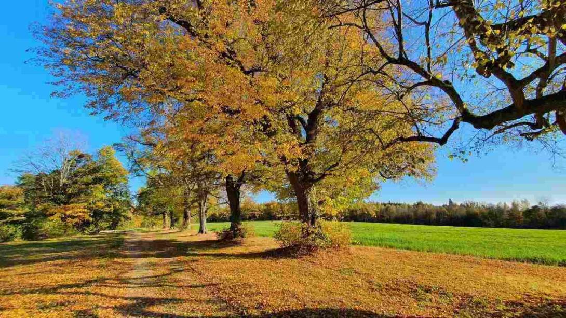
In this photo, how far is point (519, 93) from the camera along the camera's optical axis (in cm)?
396

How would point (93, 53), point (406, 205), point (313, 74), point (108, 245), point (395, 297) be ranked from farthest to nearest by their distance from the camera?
point (406, 205) → point (108, 245) → point (313, 74) → point (93, 53) → point (395, 297)

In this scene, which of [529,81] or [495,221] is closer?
[529,81]

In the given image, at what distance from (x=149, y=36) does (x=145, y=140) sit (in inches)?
452

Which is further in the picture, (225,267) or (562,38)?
(225,267)

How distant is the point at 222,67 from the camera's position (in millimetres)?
7770

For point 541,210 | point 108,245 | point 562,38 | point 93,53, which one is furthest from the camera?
point 541,210

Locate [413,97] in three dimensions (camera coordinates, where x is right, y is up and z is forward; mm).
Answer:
(4403, 2092, 8852)

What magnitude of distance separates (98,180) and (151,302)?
111 ft

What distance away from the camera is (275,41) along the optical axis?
27.2 ft

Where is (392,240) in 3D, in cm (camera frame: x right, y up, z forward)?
(776, -576, 1847)

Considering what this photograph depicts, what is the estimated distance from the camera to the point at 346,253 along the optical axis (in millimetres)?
10336

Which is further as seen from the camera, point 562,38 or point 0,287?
point 0,287

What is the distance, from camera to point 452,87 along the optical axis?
4.80m

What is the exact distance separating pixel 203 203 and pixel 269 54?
56.6 ft

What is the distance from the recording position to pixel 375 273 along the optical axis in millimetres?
7703

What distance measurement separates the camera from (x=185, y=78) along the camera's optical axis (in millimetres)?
7641

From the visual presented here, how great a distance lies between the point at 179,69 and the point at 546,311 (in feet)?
33.2

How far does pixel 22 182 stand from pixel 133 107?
31445 mm

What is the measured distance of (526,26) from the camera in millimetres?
2951

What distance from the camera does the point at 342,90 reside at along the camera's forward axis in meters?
8.77

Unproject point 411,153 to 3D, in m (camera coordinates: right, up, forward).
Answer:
(4.36, 0.18, 8.87)

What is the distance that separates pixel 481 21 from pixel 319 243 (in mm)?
8602
